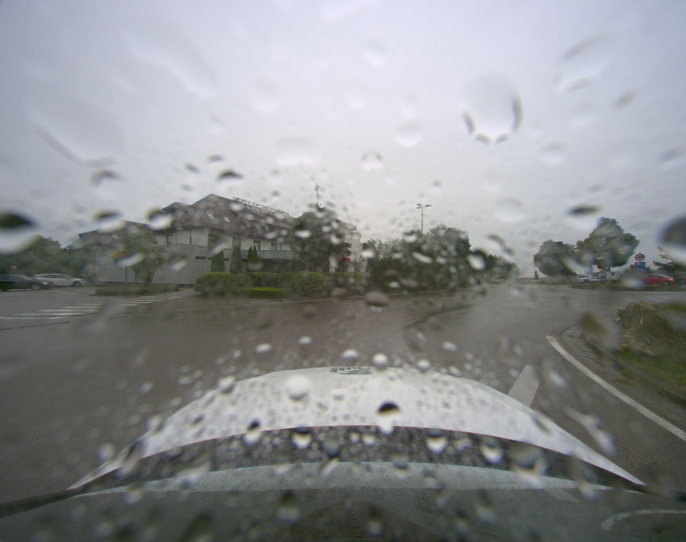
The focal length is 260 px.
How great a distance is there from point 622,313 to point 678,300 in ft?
43.0

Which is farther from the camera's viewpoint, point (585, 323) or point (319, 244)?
point (319, 244)

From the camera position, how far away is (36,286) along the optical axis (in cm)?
2277

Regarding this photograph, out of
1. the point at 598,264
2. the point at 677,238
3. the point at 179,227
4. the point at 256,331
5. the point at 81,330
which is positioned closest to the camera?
the point at 256,331

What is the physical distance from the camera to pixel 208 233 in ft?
97.7

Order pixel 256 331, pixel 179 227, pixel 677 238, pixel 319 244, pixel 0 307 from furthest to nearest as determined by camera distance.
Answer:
1. pixel 677 238
2. pixel 179 227
3. pixel 319 244
4. pixel 0 307
5. pixel 256 331

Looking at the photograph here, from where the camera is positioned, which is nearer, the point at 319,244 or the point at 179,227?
the point at 319,244

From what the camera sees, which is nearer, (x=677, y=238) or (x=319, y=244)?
(x=319, y=244)

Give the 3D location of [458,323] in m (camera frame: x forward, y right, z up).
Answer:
(7.33, 3.16, -1.53)

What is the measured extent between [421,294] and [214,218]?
84.2ft

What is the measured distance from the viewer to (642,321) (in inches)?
161

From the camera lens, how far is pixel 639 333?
4.10 meters

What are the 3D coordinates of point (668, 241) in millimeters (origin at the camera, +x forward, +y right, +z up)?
(55922, 69885, 6067)

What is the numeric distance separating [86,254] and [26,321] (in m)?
39.5

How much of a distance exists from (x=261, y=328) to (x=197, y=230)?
27037 mm

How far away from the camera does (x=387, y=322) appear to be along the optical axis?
746 cm

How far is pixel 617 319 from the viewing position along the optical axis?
4.58 metres

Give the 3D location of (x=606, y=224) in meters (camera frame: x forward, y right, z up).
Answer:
(23.69, 23.92, 4.14)

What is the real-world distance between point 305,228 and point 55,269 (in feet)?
101

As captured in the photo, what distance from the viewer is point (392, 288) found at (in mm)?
21243

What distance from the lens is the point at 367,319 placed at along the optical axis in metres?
8.05

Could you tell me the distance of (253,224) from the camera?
3565 cm

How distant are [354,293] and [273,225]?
24248 millimetres
